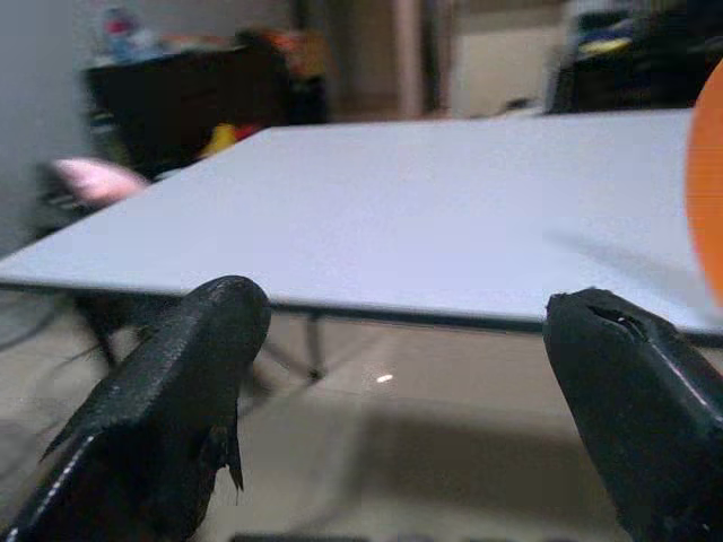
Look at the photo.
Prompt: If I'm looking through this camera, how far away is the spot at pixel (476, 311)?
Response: Estimated at 34.2 cm.

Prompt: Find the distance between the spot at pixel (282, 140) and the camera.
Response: About 89.8 cm from the camera.

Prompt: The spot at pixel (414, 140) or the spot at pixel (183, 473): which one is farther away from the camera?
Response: My answer is the spot at pixel (414, 140).

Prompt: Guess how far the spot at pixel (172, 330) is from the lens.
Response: Roughly 7.2 cm from the viewpoint.

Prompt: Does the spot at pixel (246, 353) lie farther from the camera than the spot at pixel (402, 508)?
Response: No.

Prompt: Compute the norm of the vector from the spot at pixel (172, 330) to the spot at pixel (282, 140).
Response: Around 87.6 cm.

